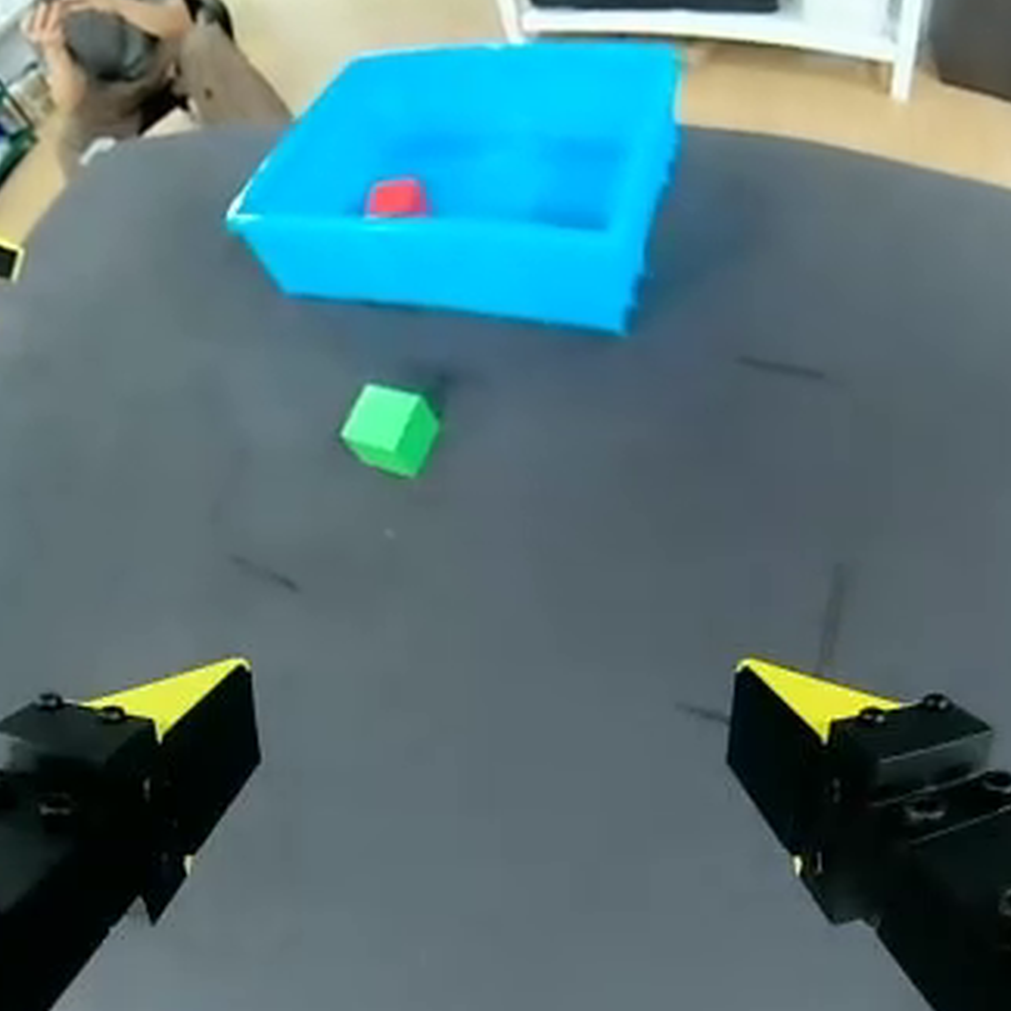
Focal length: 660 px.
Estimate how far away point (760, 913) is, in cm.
19.1
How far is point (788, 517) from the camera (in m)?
0.26
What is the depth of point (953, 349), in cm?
27.7
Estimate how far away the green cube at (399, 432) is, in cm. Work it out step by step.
True span ≈ 4.1 cm
Opposite edges: (353, 409), (430, 448)
Span in the image = √((430 − 353)² + (448 − 409)²) = 86 px
Depth = focal length × true span ÷ span in the image = 660 × 4.1 ÷ 86 = 31.5 cm
